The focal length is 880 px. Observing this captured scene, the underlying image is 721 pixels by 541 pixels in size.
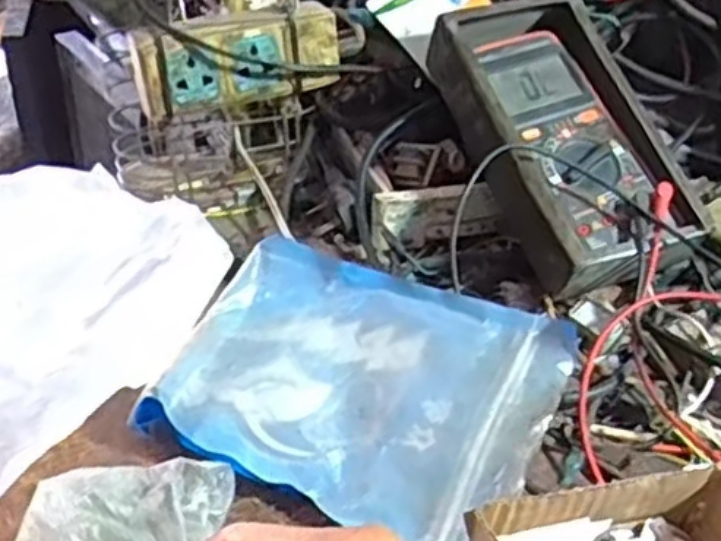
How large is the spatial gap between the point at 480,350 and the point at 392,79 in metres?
0.30

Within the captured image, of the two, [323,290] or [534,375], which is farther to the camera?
[323,290]

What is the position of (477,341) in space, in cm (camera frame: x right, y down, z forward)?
(6.4, 3.9, 47.4)

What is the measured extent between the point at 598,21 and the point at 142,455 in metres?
0.46

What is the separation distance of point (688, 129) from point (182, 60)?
0.42m

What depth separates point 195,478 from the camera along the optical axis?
0.42 m

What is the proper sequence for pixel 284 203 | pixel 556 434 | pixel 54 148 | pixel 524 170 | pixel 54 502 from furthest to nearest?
pixel 54 148, pixel 284 203, pixel 524 170, pixel 556 434, pixel 54 502

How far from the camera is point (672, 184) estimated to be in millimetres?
558

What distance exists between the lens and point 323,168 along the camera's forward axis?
685 mm

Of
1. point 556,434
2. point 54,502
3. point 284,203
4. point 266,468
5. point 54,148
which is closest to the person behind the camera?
point 54,502

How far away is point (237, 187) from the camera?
675 mm

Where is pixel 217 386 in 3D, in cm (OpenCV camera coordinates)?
(-7.6, 6.3, 47.2)

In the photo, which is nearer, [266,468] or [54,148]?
[266,468]

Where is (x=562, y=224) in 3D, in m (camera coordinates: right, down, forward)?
(0.122, -0.028, 0.526)

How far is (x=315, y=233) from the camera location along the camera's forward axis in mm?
633

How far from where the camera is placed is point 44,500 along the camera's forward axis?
38.6 centimetres

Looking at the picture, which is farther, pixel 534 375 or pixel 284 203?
pixel 284 203

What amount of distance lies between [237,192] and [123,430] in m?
0.26

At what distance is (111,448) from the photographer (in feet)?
1.48

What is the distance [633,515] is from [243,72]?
37.9cm

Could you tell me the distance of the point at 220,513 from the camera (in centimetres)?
41.3

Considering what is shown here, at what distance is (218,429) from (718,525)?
0.793 feet

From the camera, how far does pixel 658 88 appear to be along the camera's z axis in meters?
0.71
